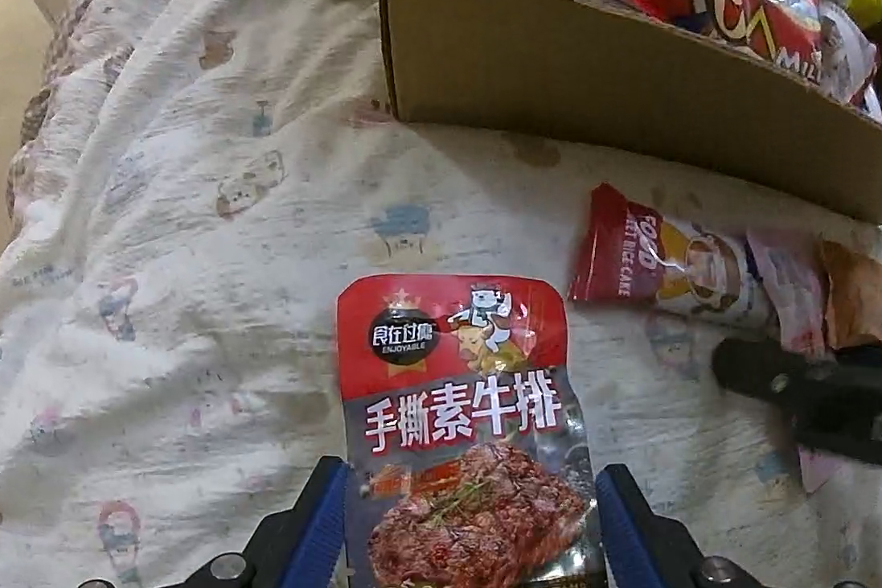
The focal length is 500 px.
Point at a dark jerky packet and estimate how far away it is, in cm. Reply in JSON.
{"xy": [470, 520], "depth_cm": 10.4}
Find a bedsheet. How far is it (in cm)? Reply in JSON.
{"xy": [216, 165], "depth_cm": 16.4}
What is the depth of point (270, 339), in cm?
14.1
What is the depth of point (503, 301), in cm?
12.3
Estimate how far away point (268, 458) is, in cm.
14.3
